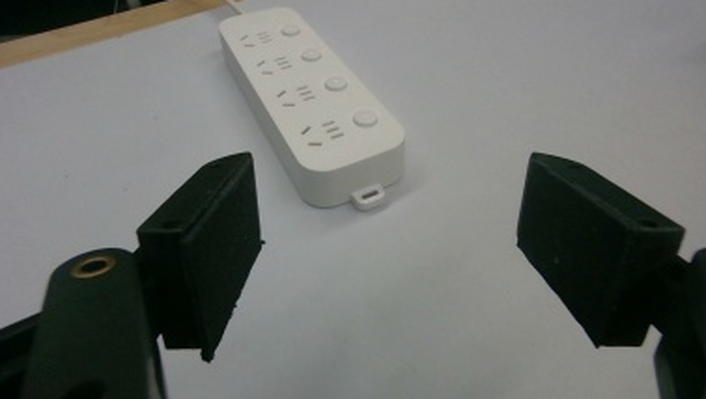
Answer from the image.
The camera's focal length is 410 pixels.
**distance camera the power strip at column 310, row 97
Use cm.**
approx. 26.2 cm

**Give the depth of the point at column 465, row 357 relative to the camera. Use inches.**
approx. 7.1 in

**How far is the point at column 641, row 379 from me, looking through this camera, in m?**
approx. 0.171 m

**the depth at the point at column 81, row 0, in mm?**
approx. 1832 mm

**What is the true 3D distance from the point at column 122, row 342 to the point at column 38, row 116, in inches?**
approx. 13.1 in

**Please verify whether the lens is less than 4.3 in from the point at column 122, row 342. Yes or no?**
yes

